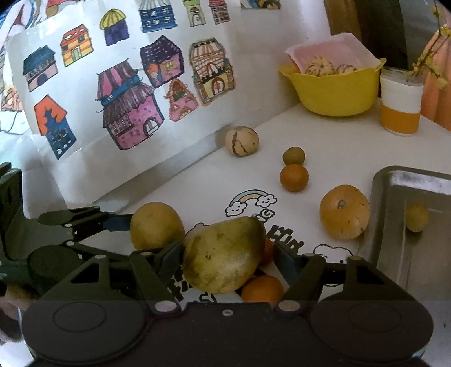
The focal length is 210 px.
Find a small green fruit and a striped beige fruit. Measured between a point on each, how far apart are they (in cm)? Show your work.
Small green fruit: pixel (294, 155), depth ≈ 25.6 cm
Striped beige fruit: pixel (242, 141), depth ≈ 29.6 cm
Difference across the image ≈ 6.8 cm
Depth difference = 29.6 − 25.6 = 4.0 cm
Total distance = √(difference across the image² + depth difference²) = √(6.8² + 4.0²) = 7.9 cm
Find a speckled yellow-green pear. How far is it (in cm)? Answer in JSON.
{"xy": [222, 258], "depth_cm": 11.8}
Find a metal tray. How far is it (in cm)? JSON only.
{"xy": [395, 253], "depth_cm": 13.7}
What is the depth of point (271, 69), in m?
0.364
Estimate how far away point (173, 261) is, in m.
0.115
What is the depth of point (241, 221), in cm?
12.8
